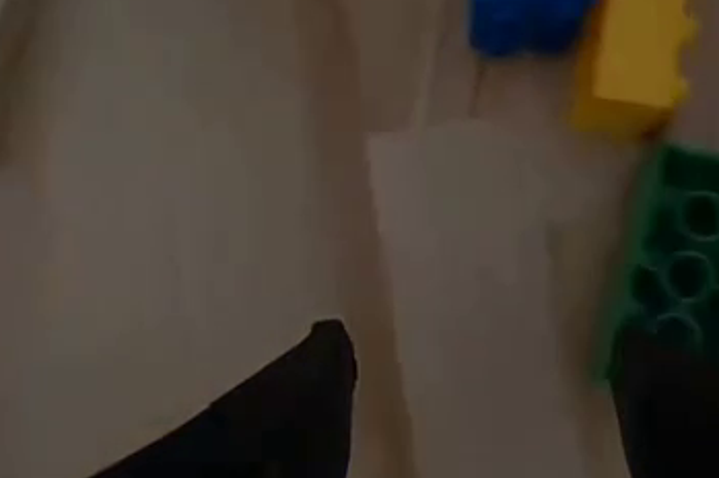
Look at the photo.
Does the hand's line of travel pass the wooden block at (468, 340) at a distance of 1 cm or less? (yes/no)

no

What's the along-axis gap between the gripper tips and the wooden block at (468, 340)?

about 71 mm

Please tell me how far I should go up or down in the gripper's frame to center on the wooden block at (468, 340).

down: 34 mm

